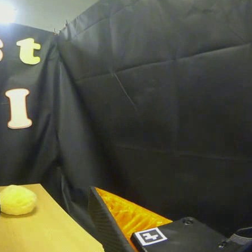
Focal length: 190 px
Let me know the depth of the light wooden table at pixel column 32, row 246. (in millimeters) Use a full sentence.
The distance from the camera to the light wooden table at pixel column 32, row 246 is 399 millimeters.
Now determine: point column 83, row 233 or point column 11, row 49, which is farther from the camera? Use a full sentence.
Measured from the camera, the farther of point column 83, row 233 and point column 11, row 49 is point column 11, row 49.
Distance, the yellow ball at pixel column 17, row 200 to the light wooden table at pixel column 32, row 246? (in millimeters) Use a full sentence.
From the yellow ball at pixel column 17, row 200 to the light wooden table at pixel column 32, row 246 it is 240 millimeters.
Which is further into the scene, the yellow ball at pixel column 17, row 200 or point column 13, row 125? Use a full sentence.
Of the two, the yellow ball at pixel column 17, row 200 and point column 13, row 125, the farther is point column 13, row 125.
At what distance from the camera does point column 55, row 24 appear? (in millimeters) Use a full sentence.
From the lens, point column 55, row 24 is about 1350 millimeters away.
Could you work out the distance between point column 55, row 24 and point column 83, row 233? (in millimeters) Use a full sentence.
The Euclidean distance from point column 55, row 24 to point column 83, row 233 measures 1772 millimeters.
